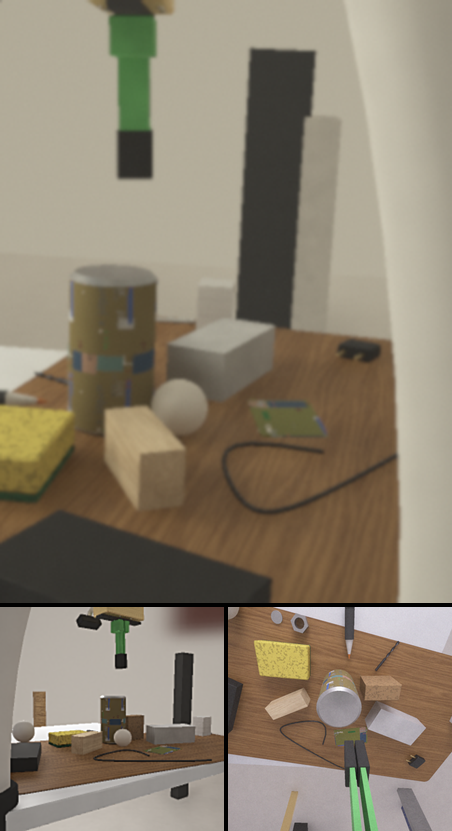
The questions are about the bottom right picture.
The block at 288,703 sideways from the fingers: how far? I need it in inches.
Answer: Left by 4.7 in.
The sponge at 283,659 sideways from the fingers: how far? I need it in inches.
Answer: Left by 4.6 in.
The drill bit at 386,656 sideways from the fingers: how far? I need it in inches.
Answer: Right by 3.0 in.
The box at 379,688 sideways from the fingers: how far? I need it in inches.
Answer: Right by 2.1 in.
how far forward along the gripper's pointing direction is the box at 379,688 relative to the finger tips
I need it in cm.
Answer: ~12.5 cm.
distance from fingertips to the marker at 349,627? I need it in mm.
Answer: ~211 mm.
